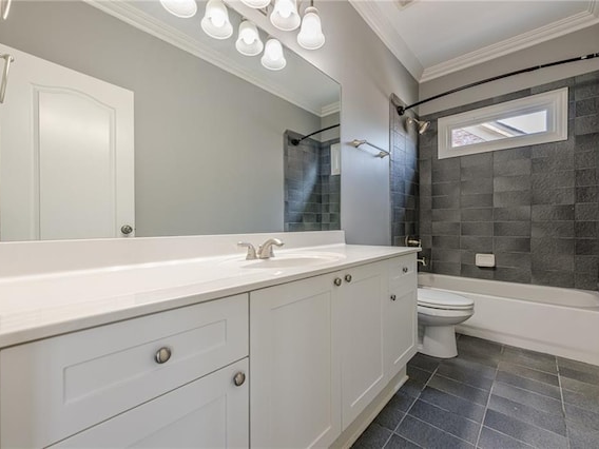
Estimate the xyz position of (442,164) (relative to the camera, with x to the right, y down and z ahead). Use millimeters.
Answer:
(1536, -638, 2852)

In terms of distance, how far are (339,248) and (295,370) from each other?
3.02 ft

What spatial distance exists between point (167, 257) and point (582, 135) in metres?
3.14

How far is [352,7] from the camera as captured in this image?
1.99m

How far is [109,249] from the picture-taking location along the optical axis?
946 millimetres

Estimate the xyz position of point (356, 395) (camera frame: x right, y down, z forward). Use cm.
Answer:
(24, 70, 111)

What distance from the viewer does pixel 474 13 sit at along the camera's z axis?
6.81ft

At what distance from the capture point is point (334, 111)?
1.84 m

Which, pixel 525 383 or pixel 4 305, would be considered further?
pixel 525 383

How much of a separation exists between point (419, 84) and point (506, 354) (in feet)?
9.03

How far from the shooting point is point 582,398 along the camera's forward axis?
138cm

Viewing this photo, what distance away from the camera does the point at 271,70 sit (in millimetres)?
1510

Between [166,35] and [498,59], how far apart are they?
115 inches

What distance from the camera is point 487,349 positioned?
1977 millimetres

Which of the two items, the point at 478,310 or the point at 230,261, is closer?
the point at 230,261

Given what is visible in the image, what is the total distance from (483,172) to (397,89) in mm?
1175

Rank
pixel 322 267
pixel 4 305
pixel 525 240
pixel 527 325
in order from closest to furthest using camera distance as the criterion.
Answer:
1. pixel 4 305
2. pixel 322 267
3. pixel 527 325
4. pixel 525 240

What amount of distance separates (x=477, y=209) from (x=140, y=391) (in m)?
2.99

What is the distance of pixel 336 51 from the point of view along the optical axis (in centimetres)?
186

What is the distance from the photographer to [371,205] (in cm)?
219

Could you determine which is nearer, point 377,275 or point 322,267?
point 322,267

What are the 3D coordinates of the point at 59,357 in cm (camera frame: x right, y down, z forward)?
(-37, 21, 45)

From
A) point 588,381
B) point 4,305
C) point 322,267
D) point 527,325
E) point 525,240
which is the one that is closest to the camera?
point 4,305
